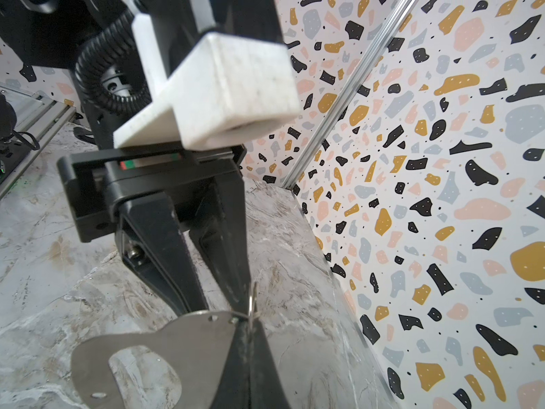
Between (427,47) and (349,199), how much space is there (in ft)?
1.298

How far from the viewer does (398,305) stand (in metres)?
0.542

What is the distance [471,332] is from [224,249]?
0.521 m

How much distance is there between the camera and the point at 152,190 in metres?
0.103

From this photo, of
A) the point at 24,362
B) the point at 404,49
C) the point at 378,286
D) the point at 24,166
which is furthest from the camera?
the point at 404,49

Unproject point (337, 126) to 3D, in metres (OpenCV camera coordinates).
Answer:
(0.215, -0.248, 0.803)

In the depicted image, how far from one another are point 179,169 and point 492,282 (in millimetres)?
545

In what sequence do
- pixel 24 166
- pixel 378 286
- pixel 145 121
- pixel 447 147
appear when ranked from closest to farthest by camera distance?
pixel 145 121, pixel 24 166, pixel 447 147, pixel 378 286

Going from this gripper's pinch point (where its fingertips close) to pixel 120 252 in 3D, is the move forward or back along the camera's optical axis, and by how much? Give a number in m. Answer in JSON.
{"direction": "forward", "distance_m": 0.031}

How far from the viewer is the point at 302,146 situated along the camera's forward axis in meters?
0.867

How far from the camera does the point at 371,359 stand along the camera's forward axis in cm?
53.7

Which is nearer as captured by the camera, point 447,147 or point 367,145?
point 447,147

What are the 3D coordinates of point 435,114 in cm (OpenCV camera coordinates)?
(36.5, -19.1, 55.8)

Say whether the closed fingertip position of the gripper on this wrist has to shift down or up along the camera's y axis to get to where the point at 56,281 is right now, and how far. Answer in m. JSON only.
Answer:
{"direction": "down", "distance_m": 0.054}

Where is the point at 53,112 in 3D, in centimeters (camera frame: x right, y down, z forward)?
(-55.2, -21.7, 51.8)

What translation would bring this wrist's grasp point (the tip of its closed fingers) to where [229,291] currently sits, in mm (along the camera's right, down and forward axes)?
(-14, -3, 35)

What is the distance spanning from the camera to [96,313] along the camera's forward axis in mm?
301

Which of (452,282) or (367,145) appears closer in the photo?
(452,282)

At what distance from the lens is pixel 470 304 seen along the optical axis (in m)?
0.449

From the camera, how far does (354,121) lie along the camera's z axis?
745 millimetres

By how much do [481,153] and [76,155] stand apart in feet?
2.038

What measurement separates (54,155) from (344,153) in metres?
0.758

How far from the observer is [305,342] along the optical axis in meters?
0.458

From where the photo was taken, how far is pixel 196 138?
0.066 m

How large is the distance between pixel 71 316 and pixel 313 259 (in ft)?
1.765

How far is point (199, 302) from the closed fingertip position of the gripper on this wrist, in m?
0.030
